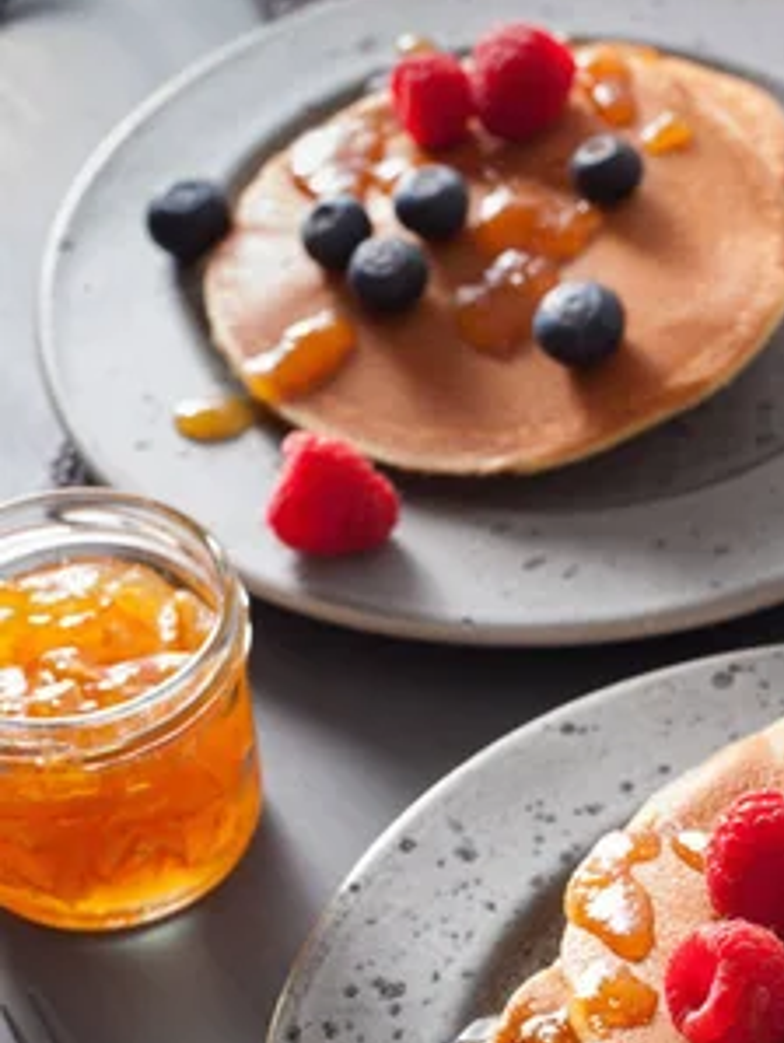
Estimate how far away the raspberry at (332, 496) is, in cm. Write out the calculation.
Edges: (268, 504), (399, 504)
Real size ≈ 2.6 cm
Size in the image = 399 - 268 = 131 px
Focal length ≈ 3210 px
Distance from the camera = focal length · real size / size in the image = 3210 · 2.6 / 131 = 63.7 cm
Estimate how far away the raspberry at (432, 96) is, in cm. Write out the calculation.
Edges: (431, 50), (432, 157)
Real size ≈ 2.4 cm
Size in the image = √((432 - 431)² + (157 - 50)²) = 107 px
Distance from the camera = focal length · real size / size in the image = 3210 · 2.4 / 107 = 72.0 cm
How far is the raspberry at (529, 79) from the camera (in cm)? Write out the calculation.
Edges: (522, 25), (522, 146)
Real size ≈ 2.7 cm
Size in the image = 146 - 25 = 121 px
Distance from the camera = focal length · real size / size in the image = 3210 · 2.7 / 121 = 71.6 cm
